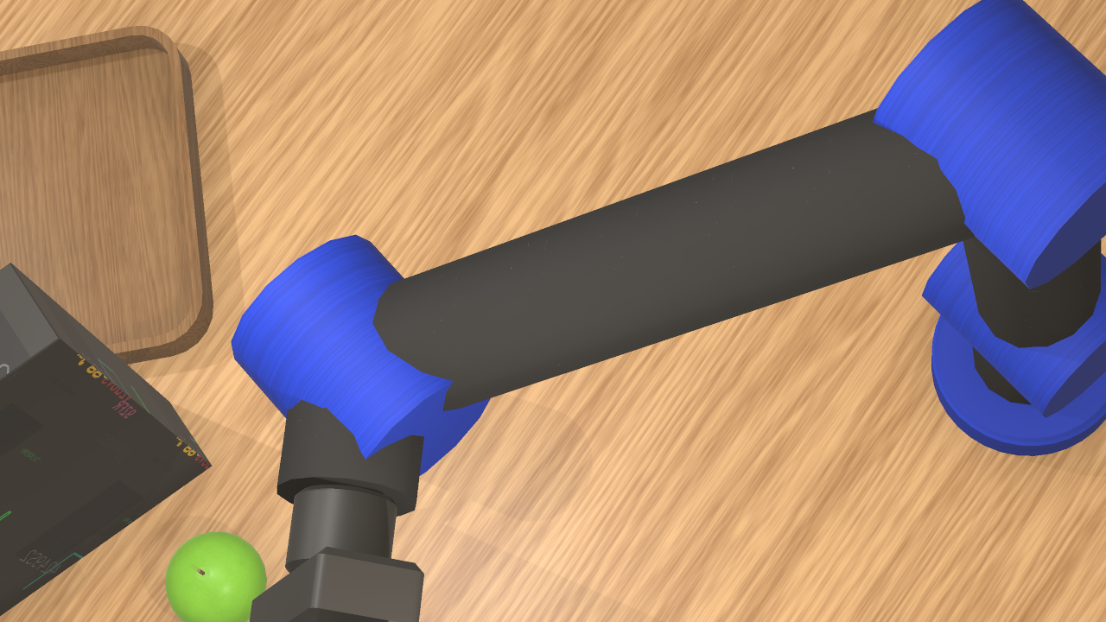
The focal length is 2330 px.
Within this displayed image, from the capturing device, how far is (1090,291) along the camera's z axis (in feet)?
4.183

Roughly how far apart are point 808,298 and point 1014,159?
0.531 m

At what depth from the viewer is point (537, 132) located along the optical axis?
5.299 ft

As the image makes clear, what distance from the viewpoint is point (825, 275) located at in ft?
3.583

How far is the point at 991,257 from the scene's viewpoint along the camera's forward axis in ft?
3.820

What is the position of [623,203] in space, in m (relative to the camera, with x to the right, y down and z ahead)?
(0.034, -0.052, 1.132)

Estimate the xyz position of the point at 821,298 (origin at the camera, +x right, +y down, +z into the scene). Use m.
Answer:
(0.178, -0.008, 1.551)

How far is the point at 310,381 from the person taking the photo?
116.4cm

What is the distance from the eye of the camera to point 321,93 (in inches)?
64.84

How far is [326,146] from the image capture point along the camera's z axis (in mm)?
1634

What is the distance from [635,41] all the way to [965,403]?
1.152 feet

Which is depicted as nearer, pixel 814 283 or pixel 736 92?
pixel 814 283

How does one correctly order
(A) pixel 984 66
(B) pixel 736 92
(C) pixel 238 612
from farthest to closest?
1. (B) pixel 736 92
2. (C) pixel 238 612
3. (A) pixel 984 66

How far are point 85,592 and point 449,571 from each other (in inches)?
9.74

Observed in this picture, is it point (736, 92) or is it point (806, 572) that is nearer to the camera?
point (806, 572)

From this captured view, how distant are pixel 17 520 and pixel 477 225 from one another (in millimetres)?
370

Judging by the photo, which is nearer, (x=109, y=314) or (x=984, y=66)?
(x=984, y=66)

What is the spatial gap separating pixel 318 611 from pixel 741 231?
0.266 m

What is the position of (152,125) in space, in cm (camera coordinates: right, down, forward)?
(-28.4, -13.1, 165.5)

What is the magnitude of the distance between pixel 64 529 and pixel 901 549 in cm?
54.0

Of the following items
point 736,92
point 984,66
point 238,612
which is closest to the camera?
point 984,66

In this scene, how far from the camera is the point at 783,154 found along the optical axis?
109.1cm

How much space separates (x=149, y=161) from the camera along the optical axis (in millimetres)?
1647
